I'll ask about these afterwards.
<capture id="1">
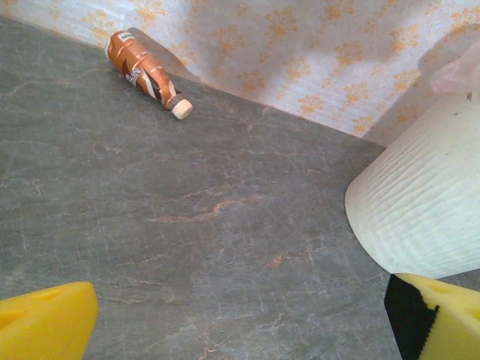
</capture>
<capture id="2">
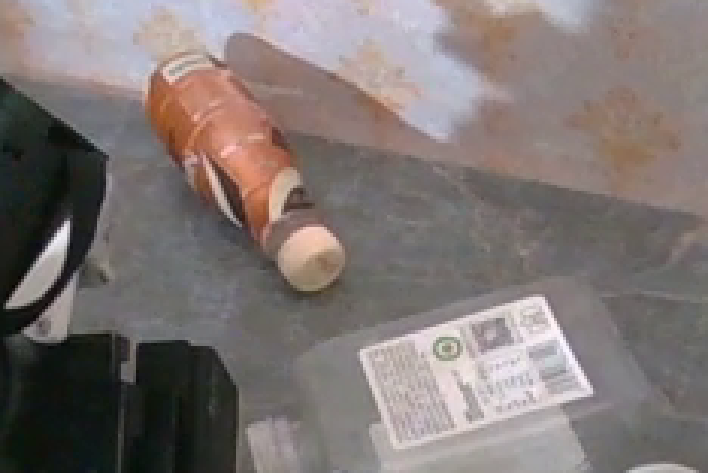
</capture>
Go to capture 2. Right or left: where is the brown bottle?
Left.

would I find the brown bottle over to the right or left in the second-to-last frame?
Left.

